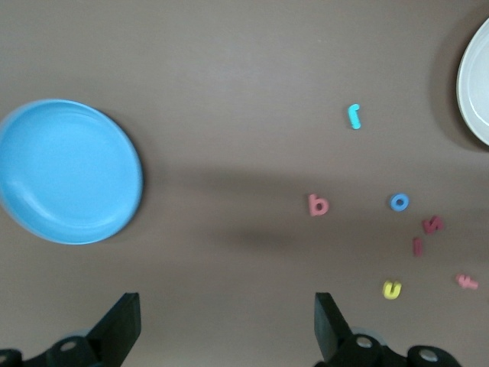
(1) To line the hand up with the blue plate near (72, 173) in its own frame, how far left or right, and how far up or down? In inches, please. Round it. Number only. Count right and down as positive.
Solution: -9, -2
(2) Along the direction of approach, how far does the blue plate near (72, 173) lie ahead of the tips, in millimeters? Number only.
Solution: 252
